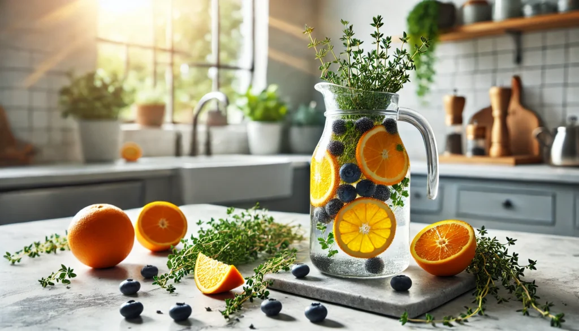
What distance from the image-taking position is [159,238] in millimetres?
973

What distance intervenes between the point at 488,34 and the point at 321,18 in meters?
1.44

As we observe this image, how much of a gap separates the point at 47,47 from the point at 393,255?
250 centimetres

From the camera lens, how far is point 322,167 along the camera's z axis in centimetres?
74

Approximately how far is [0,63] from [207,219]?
184cm

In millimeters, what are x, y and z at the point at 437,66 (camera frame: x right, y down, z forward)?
(971, -647, 3520)

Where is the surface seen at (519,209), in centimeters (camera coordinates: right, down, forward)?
(108, 21, 252)

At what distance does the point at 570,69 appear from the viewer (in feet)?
9.93

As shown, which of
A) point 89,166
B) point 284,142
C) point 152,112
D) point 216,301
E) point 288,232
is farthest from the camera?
point 284,142

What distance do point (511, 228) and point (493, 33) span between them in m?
1.28

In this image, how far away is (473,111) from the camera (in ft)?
11.1

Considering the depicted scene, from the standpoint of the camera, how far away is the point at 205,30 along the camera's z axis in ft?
12.6

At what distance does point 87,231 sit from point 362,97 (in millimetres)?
456

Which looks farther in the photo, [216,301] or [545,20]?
[545,20]

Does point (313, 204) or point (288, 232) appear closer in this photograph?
point (313, 204)

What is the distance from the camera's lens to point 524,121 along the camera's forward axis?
3.16 metres

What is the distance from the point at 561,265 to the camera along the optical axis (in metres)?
0.88

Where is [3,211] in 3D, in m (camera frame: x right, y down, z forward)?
(-1.03, 0.17, 1.94)

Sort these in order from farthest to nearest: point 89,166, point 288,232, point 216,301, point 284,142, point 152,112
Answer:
point 284,142 > point 152,112 > point 89,166 > point 288,232 > point 216,301

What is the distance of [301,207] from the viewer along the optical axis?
3309 mm

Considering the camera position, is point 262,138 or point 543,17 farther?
point 262,138

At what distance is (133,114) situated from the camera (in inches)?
136

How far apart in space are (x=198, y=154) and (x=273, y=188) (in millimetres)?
772
